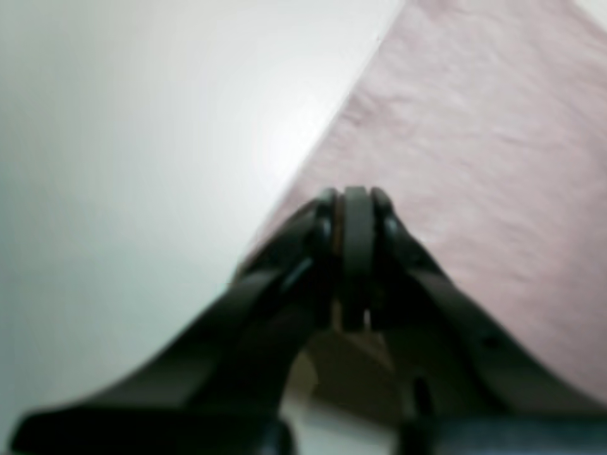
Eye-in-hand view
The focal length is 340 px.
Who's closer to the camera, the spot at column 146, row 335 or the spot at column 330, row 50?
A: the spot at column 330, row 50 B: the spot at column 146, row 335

B

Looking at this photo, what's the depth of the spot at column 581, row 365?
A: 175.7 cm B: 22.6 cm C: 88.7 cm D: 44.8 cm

B

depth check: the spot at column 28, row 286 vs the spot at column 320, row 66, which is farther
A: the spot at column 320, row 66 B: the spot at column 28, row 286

A

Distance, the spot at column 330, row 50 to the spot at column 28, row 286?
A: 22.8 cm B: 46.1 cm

A

